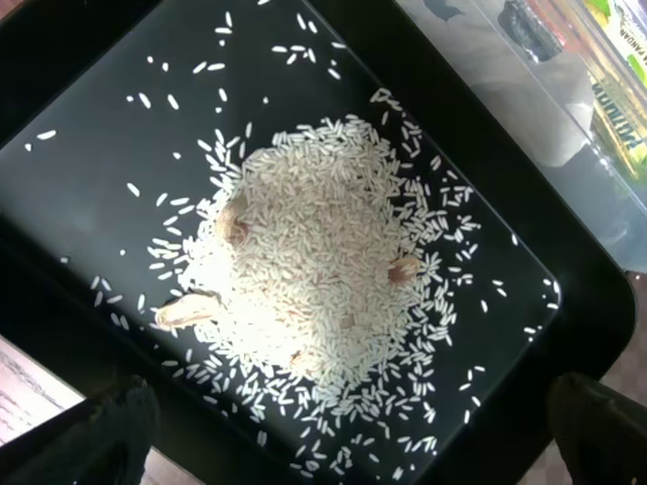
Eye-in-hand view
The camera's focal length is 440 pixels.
distance from camera to point (267, 454): 211 millimeters
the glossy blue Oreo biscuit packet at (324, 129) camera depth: Not in this picture
rice in view: Yes
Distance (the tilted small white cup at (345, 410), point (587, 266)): Tilted small white cup not found
point (359, 415) camera range: 219 millimeters
